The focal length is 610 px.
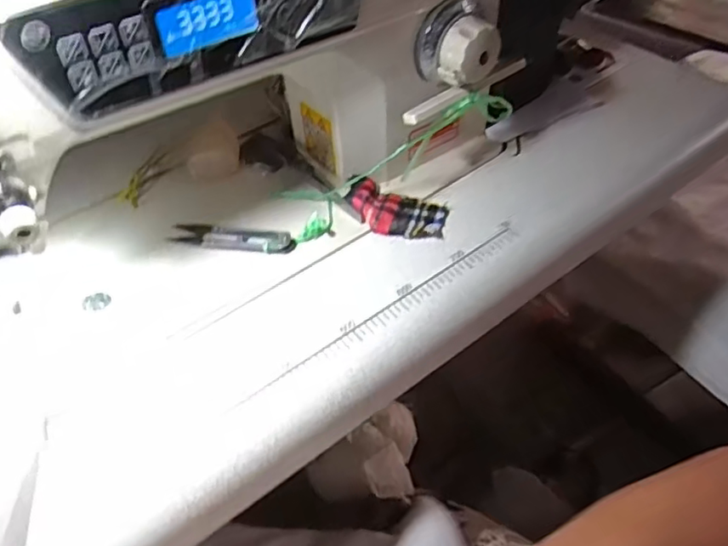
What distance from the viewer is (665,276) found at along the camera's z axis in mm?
599

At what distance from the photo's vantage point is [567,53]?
574mm

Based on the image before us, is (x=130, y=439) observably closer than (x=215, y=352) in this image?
Yes

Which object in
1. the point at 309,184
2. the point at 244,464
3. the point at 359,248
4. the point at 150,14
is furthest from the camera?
the point at 309,184

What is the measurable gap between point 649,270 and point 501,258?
0.246 meters

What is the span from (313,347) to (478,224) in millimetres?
161

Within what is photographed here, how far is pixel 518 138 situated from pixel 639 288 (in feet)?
0.702

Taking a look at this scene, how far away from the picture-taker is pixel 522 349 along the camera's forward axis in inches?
42.56

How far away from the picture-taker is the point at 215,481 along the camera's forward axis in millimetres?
348

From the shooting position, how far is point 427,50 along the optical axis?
1.430ft

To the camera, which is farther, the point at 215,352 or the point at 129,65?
the point at 215,352

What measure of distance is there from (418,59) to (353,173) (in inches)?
3.86

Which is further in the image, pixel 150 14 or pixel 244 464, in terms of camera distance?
pixel 244 464

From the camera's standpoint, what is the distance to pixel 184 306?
43.4cm

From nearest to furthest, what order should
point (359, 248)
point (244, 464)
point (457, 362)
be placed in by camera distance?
point (244, 464) → point (359, 248) → point (457, 362)

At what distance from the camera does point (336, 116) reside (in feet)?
1.496

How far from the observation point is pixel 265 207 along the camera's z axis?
0.488 metres

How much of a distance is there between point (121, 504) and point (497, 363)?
2.739 feet

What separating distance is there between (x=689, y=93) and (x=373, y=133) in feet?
0.979

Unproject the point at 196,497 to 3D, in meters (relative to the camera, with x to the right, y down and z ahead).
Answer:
(-0.094, 0.126, 0.343)

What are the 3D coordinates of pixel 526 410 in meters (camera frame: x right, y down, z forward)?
(0.266, 0.226, 1.010)

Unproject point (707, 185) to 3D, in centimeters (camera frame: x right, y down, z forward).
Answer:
(37.7, -9.6, 67.5)

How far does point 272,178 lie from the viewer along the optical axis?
51.0 centimetres
